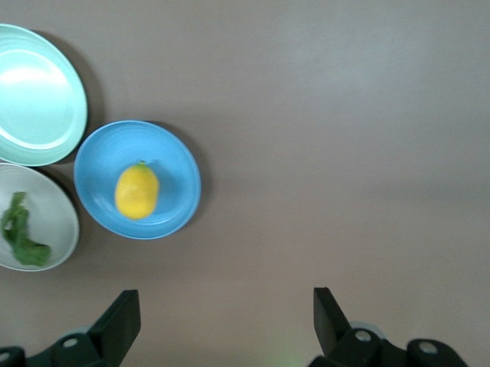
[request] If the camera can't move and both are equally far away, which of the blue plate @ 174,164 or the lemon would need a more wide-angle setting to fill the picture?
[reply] the blue plate
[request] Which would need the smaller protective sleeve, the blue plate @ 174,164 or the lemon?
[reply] the lemon
